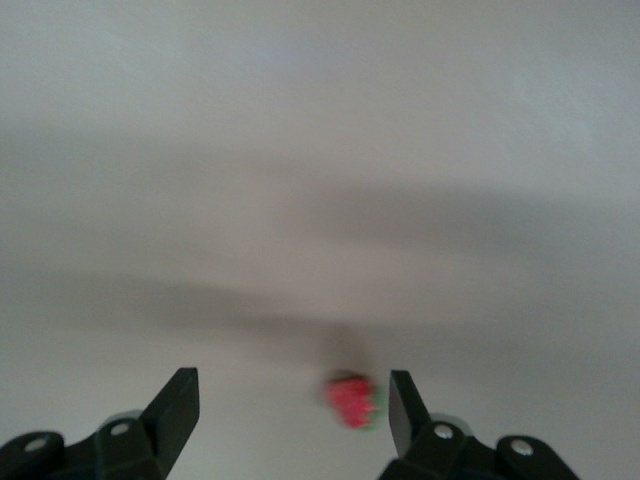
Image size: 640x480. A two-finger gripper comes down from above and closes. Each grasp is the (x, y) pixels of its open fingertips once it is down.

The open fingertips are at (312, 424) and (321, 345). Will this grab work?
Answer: No

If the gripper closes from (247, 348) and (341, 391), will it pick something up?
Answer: No

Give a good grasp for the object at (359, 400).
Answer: [[312, 394], [391, 386]]

